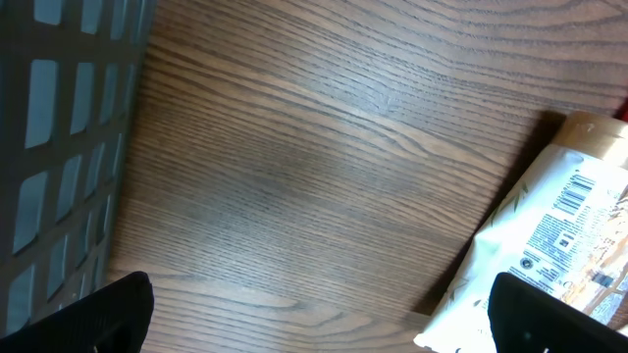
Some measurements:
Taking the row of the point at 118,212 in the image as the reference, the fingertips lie below it.
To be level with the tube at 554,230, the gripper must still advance 4.2 inches.
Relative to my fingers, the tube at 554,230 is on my right.
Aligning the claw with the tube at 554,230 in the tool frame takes 6.5 inches to the right and 2.2 inches down.
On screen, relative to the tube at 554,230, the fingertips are lower.
